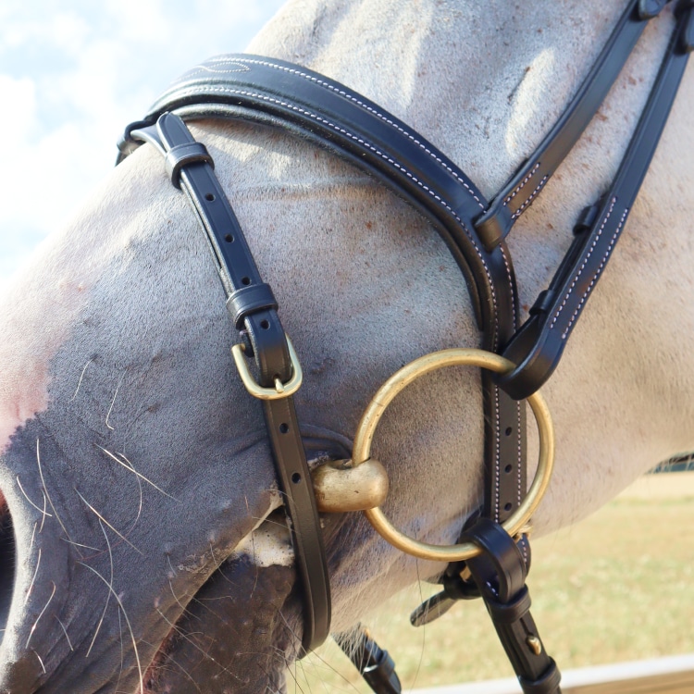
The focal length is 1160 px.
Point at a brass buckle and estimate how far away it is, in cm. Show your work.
Position in the image: (278, 384)
Endpoints: (236, 367), (301, 383)
Size in pixels = √((301 − 236)² + (383 − 367)²) = 67 px
True size ≈ 2.3 cm
Depth = focal length × true size ÷ size in pixels = 1160 × 2.3 ÷ 67 = 39.8 cm
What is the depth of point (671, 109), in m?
0.46
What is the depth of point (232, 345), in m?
0.41
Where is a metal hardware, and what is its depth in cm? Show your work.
Position in the image: (402, 385)
Endpoints: (442, 350), (464, 559)
Size in pixels = √((464 − 442)² + (559 − 350)²) = 210 px
True size ≈ 7.6 cm
Depth = focal length × true size ÷ size in pixels = 1160 × 7.6 ÷ 210 = 42.0 cm
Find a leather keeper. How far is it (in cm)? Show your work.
Position in the image: (250, 302)
Endpoints: (229, 314), (271, 291)
Size in pixels = √((271 − 229)² + (314 − 291)²) = 48 px
True size ≈ 1.7 cm
Depth = focal length × true size ÷ size in pixels = 1160 × 1.7 ÷ 48 = 41.1 cm
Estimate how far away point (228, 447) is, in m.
0.41
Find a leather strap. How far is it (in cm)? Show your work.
Position in the image: (266, 354)
Endpoints: (178, 117), (326, 636)
Size in pixels = √((326 − 178)² + (636 − 117)²) = 540 px
True size ≈ 19.0 cm
Depth = focal length × true size ÷ size in pixels = 1160 × 19.0 ÷ 540 = 40.8 cm
